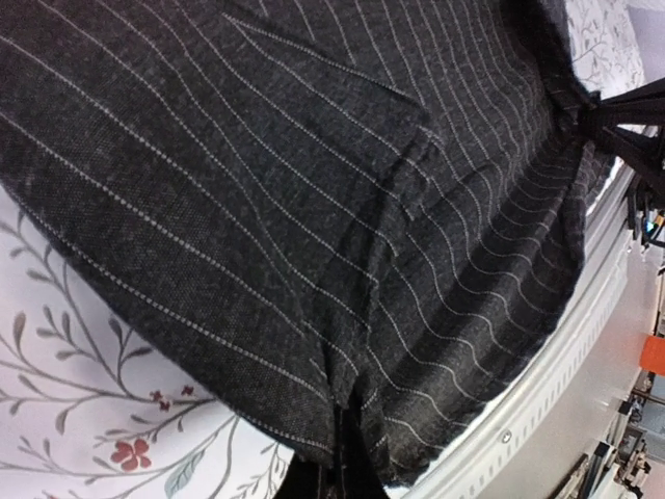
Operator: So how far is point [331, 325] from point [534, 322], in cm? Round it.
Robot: 11 cm
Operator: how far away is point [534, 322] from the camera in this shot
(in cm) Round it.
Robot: 15 cm
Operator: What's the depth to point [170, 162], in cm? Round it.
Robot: 9 cm
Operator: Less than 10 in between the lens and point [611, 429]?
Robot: no
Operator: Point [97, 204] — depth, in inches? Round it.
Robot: 3 in
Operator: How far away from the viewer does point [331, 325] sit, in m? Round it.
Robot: 0.11 m
